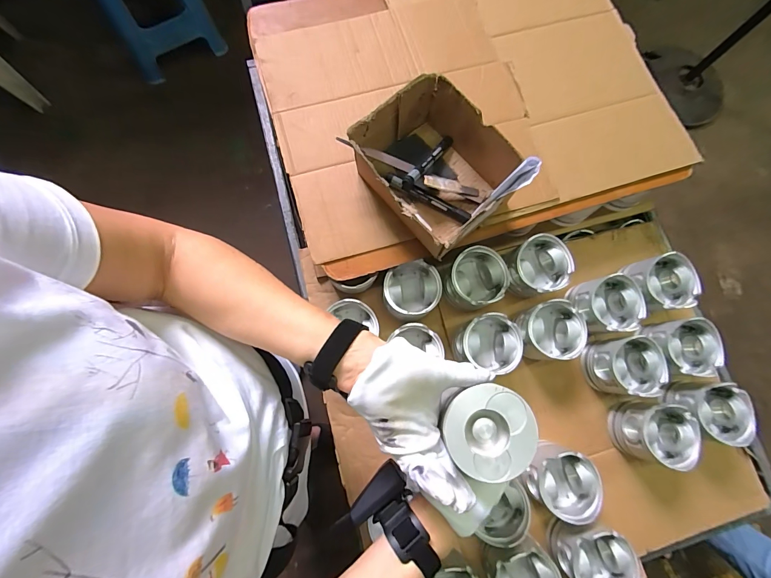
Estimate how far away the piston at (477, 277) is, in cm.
59.7
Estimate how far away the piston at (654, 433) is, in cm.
58.2
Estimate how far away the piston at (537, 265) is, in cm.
61.2
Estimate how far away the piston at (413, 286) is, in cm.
59.4
